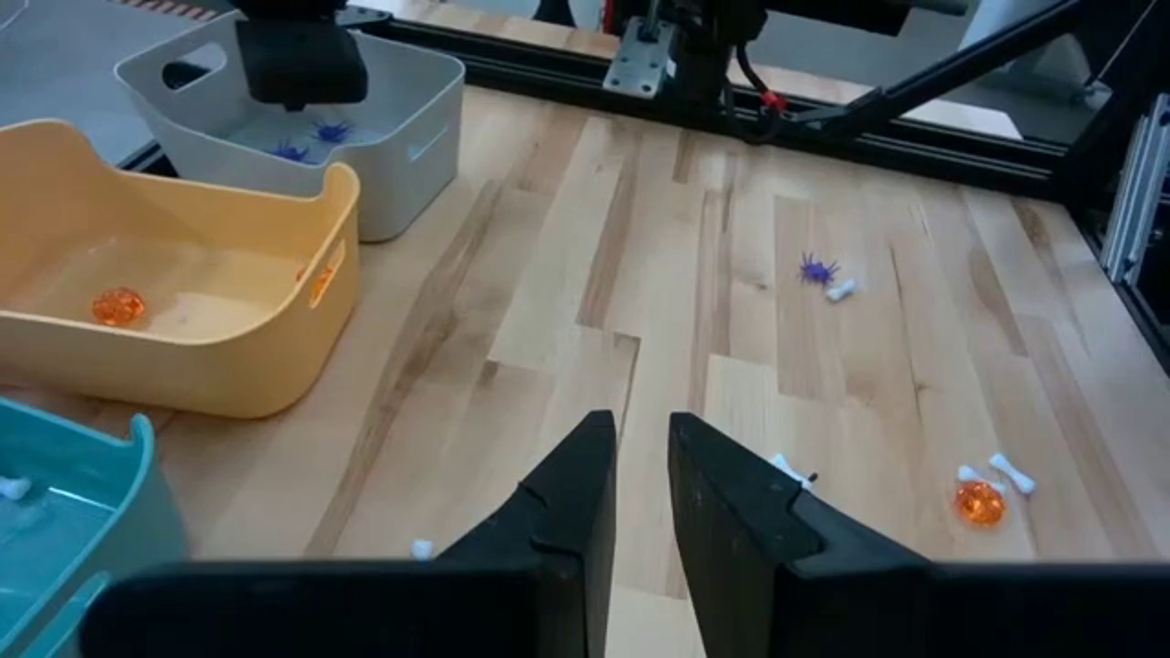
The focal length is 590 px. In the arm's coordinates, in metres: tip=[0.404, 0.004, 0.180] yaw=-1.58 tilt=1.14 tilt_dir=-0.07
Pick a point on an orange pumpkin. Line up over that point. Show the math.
Orange pumpkin: pixel (119, 306)
Spot straight below the gripper: below the picture
Error right in the picture ≈ -0.263 m
Error up in the picture ≈ 0.185 m
Picture right, in the arm's axes = (cos(yaw), sin(yaw)) = (cos(-1.58), sin(-1.58)) = (-0.009, -1.000)
Picture up, in the arm's axes = (-sin(yaw), cos(yaw)) = (1.000, -0.009)
Move = error right * picture right + error up * picture up = -0.263 * (-0.009, -1.000) + 0.185 * (1.000, -0.009) = (0.187, 0.261) m
Goal = tip + move = (0.404, 0.004) + (0.187, 0.261) = (0.591, 0.265) m
Length of the move = sqrt(0.187^2 + 0.261^2) = 0.321 m
Already lined up (within 0.02 m)? 0.321 >= 0.02, so no
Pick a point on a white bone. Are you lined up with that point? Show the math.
White bone: pixel (967, 476)
Spot straight below the gripper: below the picture
Error right in the picture ≈ 0.224 m
Error up in the picture ≈ 0.113 m
Picture right, in the arm's axes = (cos(yaw), sin(yaw)) = (cos(-1.58), sin(-1.58)) = (-0.009, -1.000)
Picture up, in the arm's axes = (-sin(yaw), cos(yaw)) = (1.000, -0.009)
Move = error right * picture right + error up * picture up = 0.224 * (-0.009, -1.000) + 0.113 * (1.000, -0.009) = (0.111, -0.225) m
Goal = tip + move = (0.404, 0.004) + (0.111, -0.225) = (0.515, -0.221) m
Length of the move = sqrt(0.111^2 + (-0.225)^2) = 0.251 m
Lined up (within 0.02 m)? 0.251 >= 0.02, so no
